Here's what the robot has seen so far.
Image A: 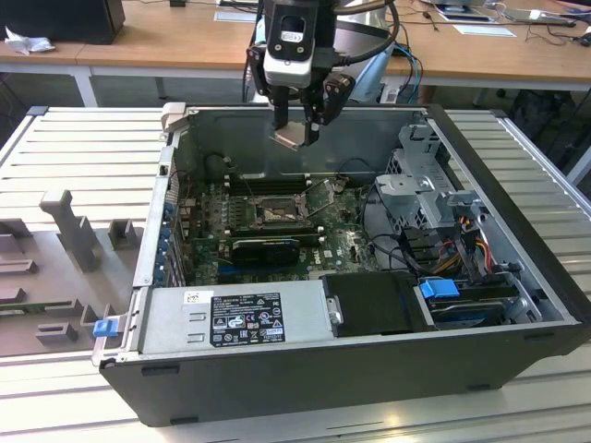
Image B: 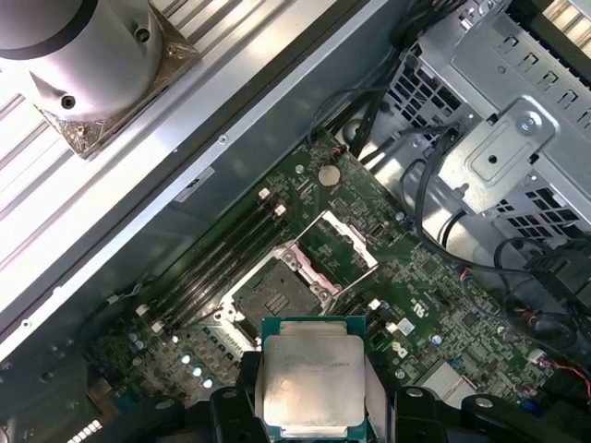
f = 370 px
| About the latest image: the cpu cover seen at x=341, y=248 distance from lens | 33.3 centimetres |
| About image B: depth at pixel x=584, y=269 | 25.3 centimetres |
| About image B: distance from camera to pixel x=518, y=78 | 25.8 centimetres |
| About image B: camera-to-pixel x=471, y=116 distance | 26.6 centimetres |
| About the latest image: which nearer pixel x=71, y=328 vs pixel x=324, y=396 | pixel x=324, y=396 |
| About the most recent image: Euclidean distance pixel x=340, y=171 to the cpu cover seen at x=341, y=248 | 6.9 centimetres |
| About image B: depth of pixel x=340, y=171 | 33.7 centimetres |
